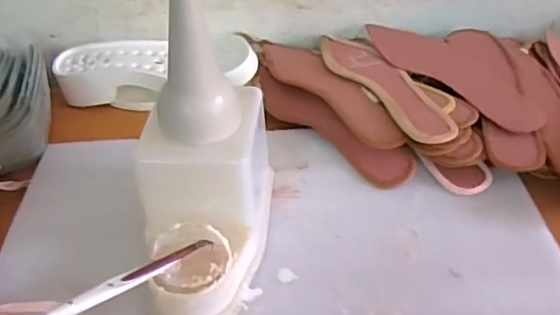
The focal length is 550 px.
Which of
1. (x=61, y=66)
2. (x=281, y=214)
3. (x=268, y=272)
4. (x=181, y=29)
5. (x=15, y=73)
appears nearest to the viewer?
(x=181, y=29)

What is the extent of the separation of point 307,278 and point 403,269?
8.5 cm

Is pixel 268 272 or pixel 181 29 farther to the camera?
pixel 268 272

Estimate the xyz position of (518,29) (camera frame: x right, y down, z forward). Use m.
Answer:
(0.330, -0.177, 0.764)

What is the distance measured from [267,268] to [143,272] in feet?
0.384

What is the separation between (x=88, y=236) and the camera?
2.004 ft

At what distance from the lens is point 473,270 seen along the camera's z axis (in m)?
0.481

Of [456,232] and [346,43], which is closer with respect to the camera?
[456,232]

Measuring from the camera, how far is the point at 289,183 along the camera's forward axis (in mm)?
576

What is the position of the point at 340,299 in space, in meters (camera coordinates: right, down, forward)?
(0.052, 0.120, 0.468)

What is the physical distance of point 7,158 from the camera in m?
0.592

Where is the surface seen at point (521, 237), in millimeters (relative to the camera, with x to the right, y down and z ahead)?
(220, 73, 504)

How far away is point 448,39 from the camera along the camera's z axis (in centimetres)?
70.0

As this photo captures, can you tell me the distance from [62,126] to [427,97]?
0.437m

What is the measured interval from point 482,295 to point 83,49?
0.564 m

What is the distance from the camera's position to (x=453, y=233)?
0.513 metres

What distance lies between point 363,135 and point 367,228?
10.5 cm

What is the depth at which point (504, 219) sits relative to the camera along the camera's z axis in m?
0.522

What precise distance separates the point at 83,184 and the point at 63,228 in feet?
0.185

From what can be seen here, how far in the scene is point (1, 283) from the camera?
51.2 centimetres

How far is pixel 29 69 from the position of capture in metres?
0.616

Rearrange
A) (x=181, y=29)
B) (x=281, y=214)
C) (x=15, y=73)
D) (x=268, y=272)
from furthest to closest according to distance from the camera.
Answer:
(x=15, y=73) > (x=281, y=214) > (x=268, y=272) > (x=181, y=29)
